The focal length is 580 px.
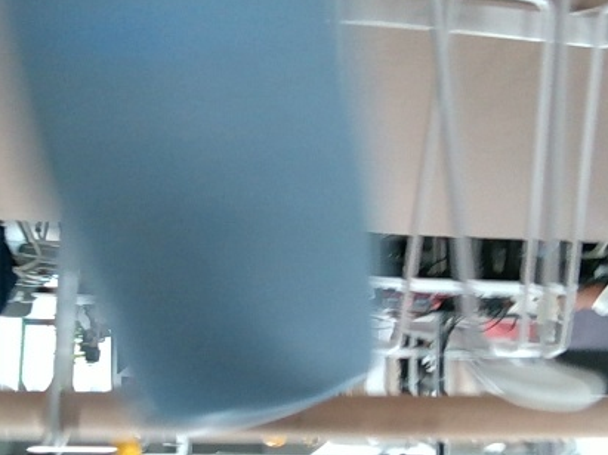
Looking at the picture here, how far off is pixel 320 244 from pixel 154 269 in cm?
4.4

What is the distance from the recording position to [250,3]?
0.151 metres

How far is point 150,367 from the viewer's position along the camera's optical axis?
0.134 meters

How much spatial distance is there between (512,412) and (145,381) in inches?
4.18

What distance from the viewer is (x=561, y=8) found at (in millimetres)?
264

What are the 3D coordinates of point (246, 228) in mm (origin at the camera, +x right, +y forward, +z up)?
(-15, 144, 0)

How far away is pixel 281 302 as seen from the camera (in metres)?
0.146

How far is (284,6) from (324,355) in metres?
0.092

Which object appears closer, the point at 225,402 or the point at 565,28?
the point at 225,402

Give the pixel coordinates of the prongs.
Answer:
(555, 178)

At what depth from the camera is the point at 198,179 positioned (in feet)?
0.464

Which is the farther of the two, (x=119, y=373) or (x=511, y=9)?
(x=511, y=9)

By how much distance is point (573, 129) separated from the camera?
1.427 feet

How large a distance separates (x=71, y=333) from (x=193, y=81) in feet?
0.251

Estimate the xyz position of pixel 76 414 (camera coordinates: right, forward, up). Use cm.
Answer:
(-6.2, 14.8, -5.1)

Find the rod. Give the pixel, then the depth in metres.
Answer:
(496, 417), 0.166 metres

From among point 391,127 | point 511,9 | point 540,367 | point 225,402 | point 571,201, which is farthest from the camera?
point 571,201

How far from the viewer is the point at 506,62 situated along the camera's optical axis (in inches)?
12.96

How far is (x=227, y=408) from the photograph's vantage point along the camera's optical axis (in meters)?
0.138

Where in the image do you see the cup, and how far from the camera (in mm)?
(185,161), 141 mm
